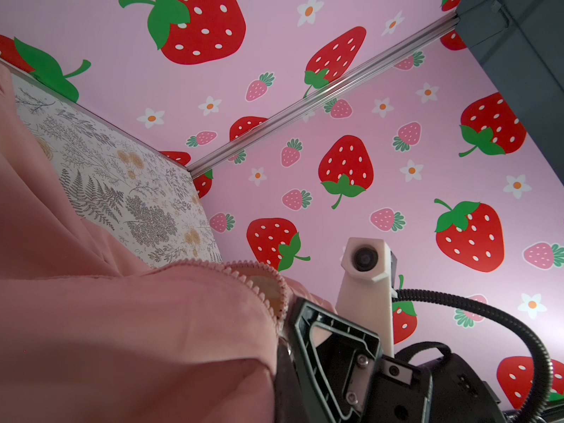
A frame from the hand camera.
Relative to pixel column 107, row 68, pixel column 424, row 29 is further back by 322 millimeters.
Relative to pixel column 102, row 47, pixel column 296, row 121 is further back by 412 millimeters.
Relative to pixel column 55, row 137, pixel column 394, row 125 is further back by 399 millimeters.
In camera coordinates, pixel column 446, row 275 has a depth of 666 millimeters.
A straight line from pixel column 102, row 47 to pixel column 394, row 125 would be 728 millimeters long.
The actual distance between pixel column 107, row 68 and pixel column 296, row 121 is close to 525 millimeters.
